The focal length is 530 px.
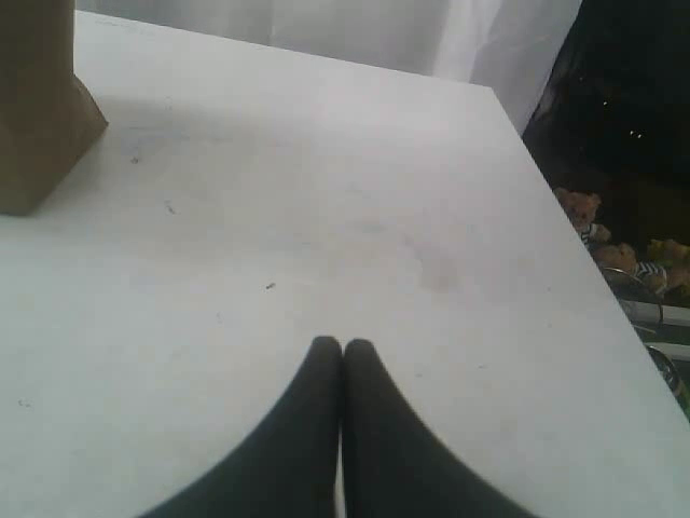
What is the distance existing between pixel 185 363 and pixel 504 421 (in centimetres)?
17.7

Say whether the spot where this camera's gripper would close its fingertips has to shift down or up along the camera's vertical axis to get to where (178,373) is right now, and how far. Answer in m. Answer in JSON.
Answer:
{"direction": "down", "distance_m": 0.038}

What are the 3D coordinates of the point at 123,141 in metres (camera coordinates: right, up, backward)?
(-0.168, 0.081, -0.441)

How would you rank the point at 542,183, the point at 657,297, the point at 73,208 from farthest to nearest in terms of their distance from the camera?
the point at 657,297
the point at 542,183
the point at 73,208

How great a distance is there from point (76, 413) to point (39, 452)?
0.071 ft

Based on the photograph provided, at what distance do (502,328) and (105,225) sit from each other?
27.3 centimetres

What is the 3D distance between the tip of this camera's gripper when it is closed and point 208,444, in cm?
15.7

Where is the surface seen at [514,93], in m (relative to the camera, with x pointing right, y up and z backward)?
(0.278, 0.218, -0.783)

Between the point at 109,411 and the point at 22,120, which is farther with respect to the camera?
the point at 22,120

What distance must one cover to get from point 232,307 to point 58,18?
21.1 cm

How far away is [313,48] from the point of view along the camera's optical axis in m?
0.731

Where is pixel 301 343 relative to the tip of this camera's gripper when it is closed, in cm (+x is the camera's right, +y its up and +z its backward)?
(-1.5, -2.9, -18.8)

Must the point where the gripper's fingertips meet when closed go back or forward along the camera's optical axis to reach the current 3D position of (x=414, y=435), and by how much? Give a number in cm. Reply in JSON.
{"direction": "back", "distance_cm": 4.1}

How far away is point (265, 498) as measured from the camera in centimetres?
6.1

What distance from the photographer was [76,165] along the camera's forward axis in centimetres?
40.4

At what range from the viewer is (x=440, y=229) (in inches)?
16.72

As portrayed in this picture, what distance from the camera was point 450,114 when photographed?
60.7 centimetres

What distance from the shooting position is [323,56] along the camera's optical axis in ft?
2.433

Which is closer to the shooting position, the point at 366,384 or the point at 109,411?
the point at 366,384

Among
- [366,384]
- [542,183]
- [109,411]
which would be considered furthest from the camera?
[542,183]

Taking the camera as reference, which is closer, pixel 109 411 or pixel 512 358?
pixel 109 411

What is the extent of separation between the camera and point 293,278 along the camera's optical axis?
0.349m

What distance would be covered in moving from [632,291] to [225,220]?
1.339m

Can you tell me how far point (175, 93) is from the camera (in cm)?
52.6

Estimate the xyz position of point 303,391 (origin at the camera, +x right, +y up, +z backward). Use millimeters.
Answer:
(-4, -26, -91)

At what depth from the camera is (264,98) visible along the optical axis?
554 millimetres

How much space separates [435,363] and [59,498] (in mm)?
200
